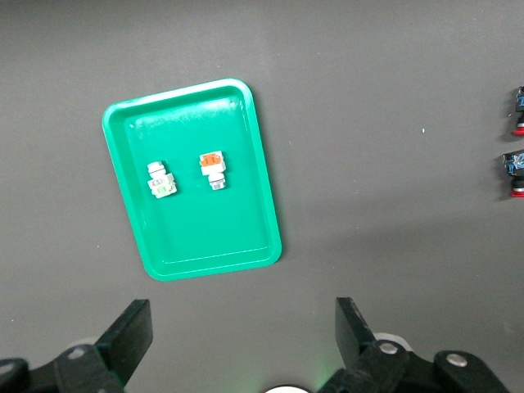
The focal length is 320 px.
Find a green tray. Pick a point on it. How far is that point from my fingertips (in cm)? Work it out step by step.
Where the fingertips would meet: at (244, 320), depth ≈ 16.4 cm
Green tray: at (199, 231), depth ≈ 60.7 cm
Ahead = object depth - fingertip depth = 60.7 - 16.4 = 44.3 cm
Right of the fingertips ≈ -11.4 cm
Down from the fingertips ≈ -0.2 cm
Straight-line distance = sqrt(ahead^2 + right^2 + down^2) = sqrt(44.3^2 + (-11.4)^2 + (-0.2)^2) = 45.7 cm
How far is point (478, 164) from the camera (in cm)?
54.0
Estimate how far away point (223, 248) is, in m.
0.611
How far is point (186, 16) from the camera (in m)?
0.520
